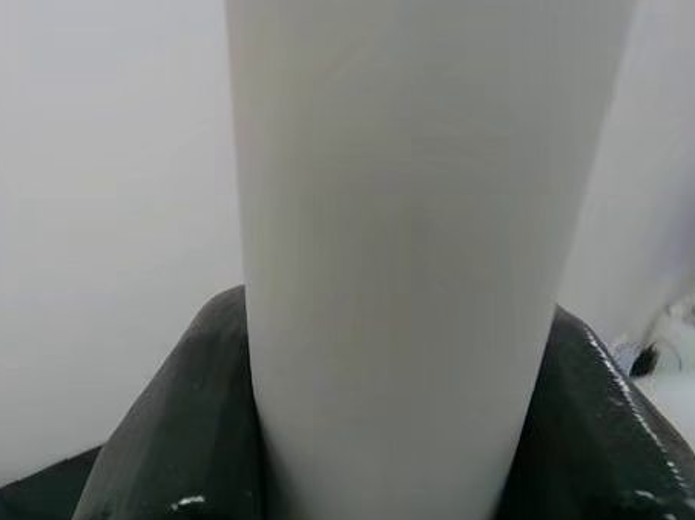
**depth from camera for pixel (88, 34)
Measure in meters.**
approximately 0.398 m

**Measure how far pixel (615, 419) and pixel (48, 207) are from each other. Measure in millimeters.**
approximately 432 mm

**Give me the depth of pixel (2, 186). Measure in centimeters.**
approximately 39.4 cm

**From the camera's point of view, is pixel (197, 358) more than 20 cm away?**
no

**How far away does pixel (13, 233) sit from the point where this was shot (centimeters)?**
approximately 40.8 cm

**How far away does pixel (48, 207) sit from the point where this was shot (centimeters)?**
approximately 41.9 cm

